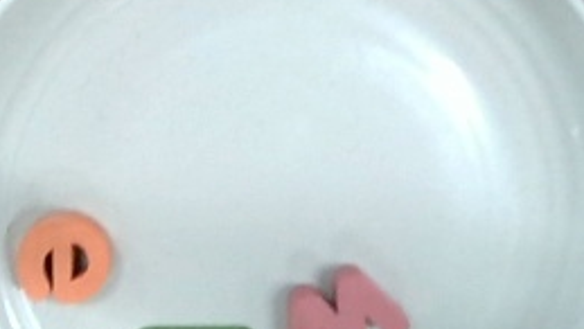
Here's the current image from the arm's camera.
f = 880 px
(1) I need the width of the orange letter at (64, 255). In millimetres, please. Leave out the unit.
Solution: 25
